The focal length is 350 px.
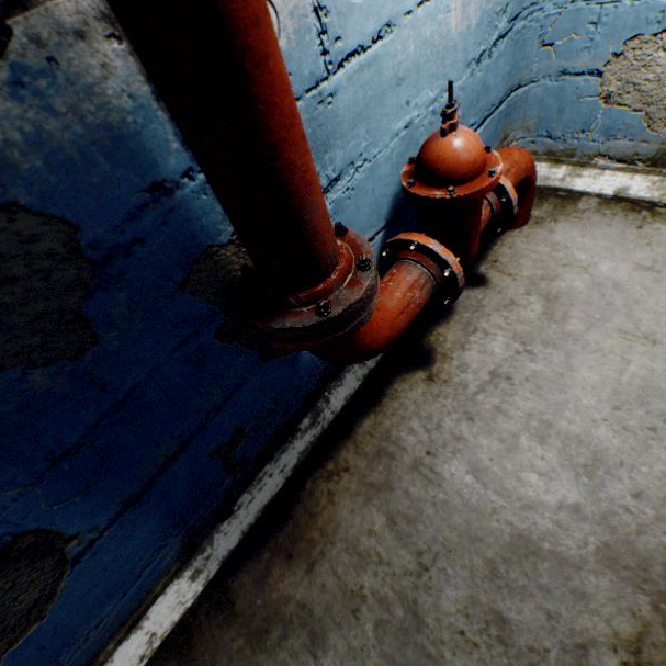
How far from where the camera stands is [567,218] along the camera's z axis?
2148 mm

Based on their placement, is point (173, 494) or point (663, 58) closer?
point (173, 494)

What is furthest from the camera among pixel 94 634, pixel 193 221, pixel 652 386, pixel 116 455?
pixel 652 386

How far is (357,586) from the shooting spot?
132 centimetres

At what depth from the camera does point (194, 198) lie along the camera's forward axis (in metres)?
0.85

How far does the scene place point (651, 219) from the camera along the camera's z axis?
6.54 feet

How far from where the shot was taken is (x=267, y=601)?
4.45 ft

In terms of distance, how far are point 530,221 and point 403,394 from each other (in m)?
1.43

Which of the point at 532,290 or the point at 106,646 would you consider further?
the point at 532,290

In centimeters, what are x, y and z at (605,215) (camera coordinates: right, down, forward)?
(161, -70, 209)

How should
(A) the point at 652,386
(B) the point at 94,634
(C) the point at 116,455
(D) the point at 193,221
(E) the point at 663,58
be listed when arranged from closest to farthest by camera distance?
(D) the point at 193,221
(C) the point at 116,455
(B) the point at 94,634
(A) the point at 652,386
(E) the point at 663,58

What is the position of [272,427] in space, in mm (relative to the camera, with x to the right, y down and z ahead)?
(-258, 401, 1497)

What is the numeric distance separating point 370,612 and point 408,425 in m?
0.71

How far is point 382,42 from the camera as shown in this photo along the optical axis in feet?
3.63

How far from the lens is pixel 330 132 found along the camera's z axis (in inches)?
43.0

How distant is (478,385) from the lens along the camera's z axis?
1.66 m

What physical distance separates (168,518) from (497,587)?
3.82ft

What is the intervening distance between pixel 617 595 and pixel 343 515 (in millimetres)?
930

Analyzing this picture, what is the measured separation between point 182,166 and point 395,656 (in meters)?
1.61

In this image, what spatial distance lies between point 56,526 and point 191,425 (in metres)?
0.40

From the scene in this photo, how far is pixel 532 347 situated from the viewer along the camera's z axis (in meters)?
1.71

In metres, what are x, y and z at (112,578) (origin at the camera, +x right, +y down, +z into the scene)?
(-0.72, 0.80, 1.14)

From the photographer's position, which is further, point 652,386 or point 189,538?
point 652,386
